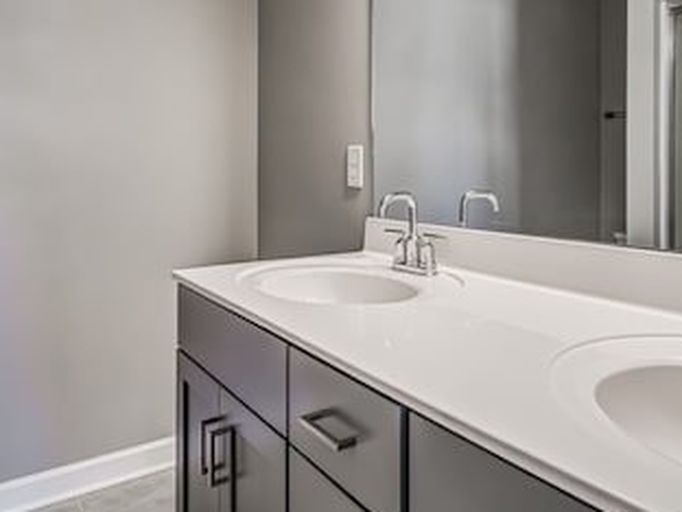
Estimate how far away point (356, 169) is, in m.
1.793
